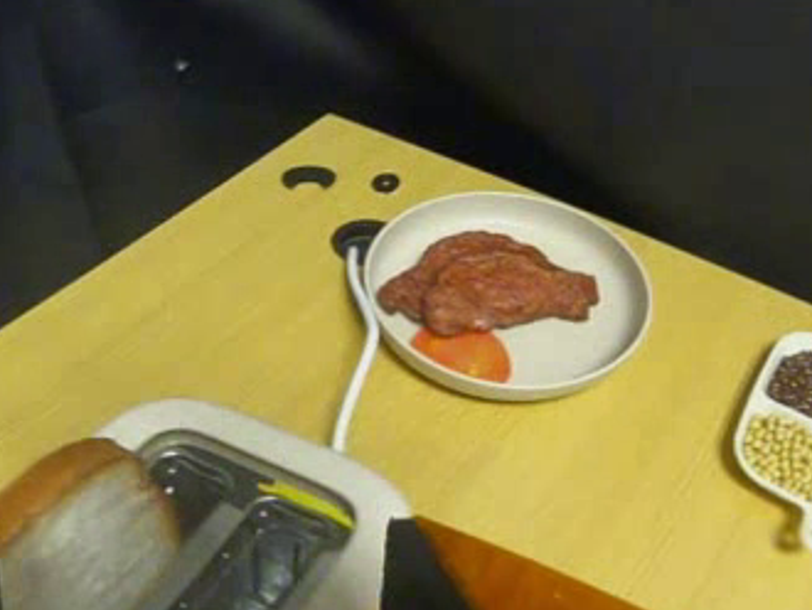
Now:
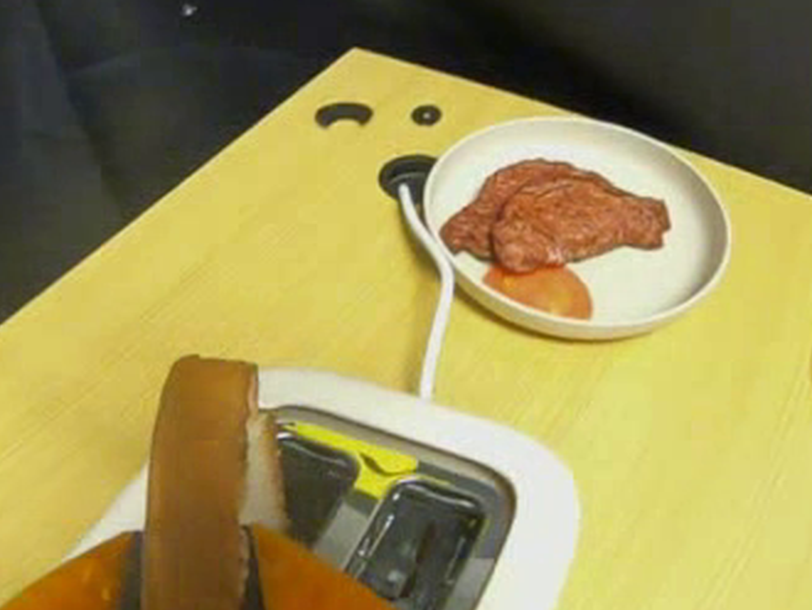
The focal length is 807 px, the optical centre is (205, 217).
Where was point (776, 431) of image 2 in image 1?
[671, 497]
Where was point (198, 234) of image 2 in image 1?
[156, 279]
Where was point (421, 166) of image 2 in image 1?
[370, 230]
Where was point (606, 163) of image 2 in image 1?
[544, 238]
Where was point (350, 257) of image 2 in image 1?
[293, 310]
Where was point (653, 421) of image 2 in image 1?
[548, 478]
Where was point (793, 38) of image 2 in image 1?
[739, 124]
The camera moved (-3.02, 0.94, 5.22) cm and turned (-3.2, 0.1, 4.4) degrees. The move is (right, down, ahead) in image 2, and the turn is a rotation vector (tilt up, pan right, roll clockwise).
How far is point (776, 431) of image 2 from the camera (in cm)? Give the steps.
In image 1: (671, 497)
Lens distortion: too large to triangulate
Depth ≈ 35.1 cm
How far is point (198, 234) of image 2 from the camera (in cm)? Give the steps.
In image 1: (156, 279)
Lens distortion: too large to triangulate
Depth ≈ 56.3 cm
